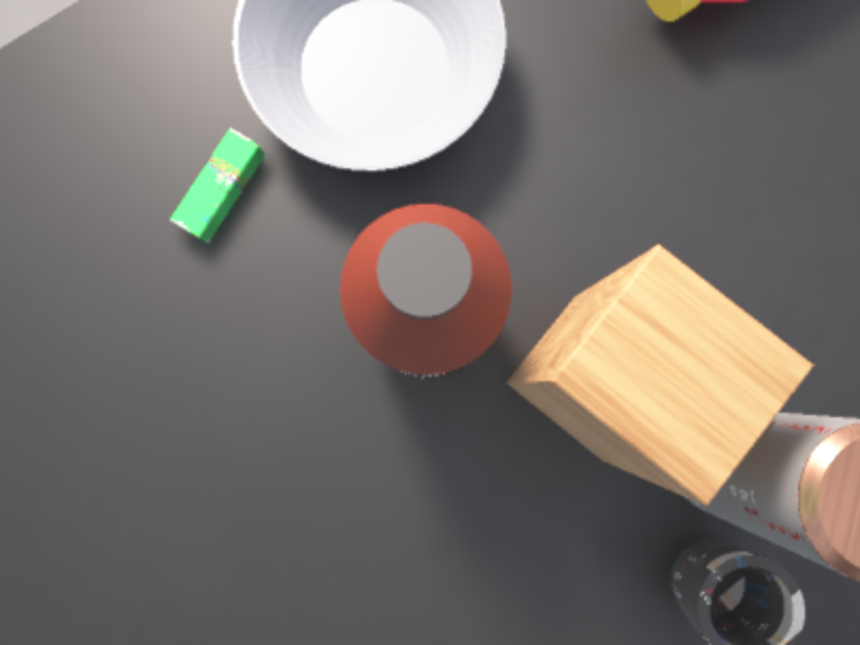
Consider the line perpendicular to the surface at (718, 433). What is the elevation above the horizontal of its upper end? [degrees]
90
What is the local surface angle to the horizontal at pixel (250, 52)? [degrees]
54
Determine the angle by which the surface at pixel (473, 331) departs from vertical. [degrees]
34
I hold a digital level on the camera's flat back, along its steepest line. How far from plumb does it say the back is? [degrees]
85
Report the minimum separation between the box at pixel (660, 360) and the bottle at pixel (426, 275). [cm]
2.1
